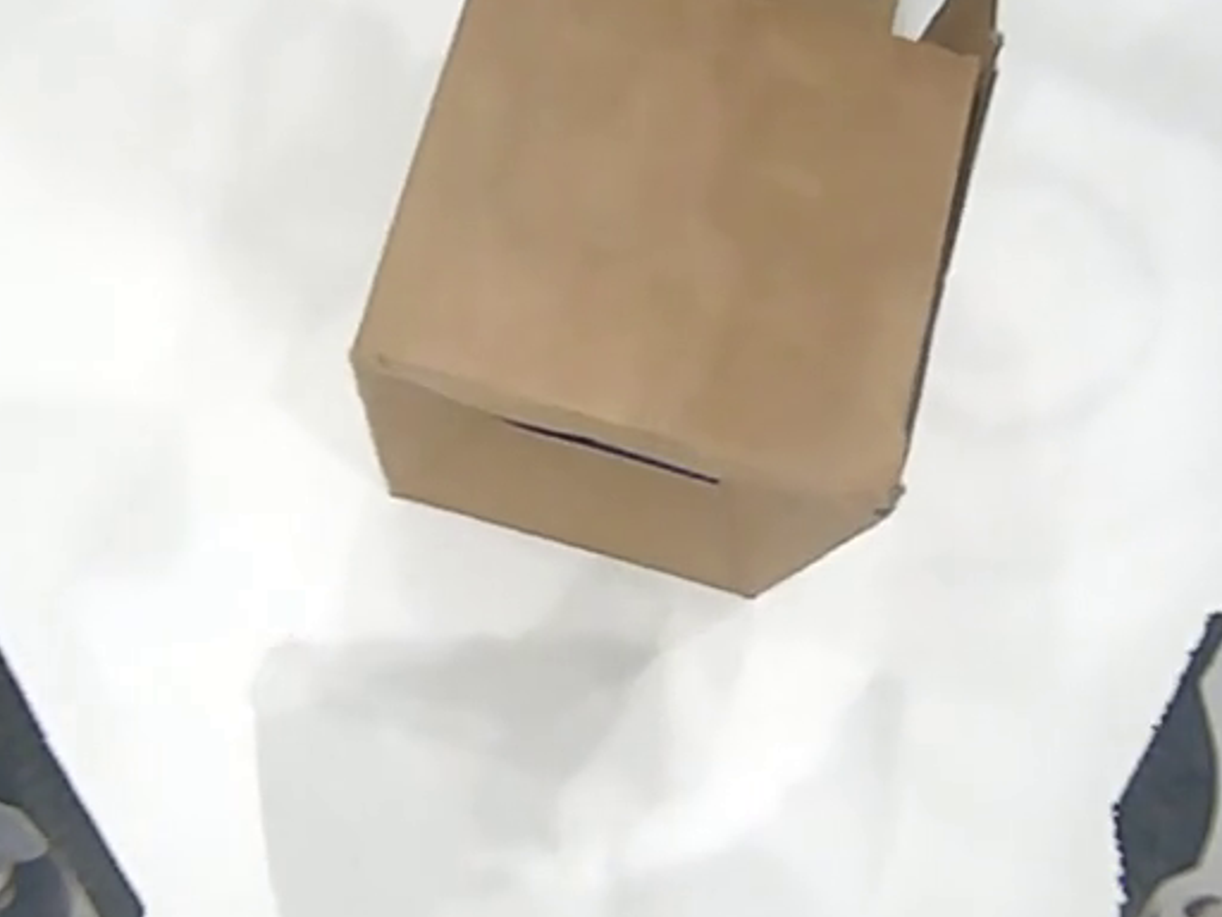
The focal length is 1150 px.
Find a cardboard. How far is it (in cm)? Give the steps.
Location: (681, 206)
Edge pixels: (431, 107), (948, 254)
Size in pixels = sqrt((948 - 431)**2 + (254 - 107)**2) = 537 px
Actual size ~ 8.1 cm
Depth = focal length * actual size / size in pixels = 1150 * 8.1 / 537 = 17.3 cm
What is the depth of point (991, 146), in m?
0.273
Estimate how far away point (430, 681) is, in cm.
23.0
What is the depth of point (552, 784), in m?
0.231
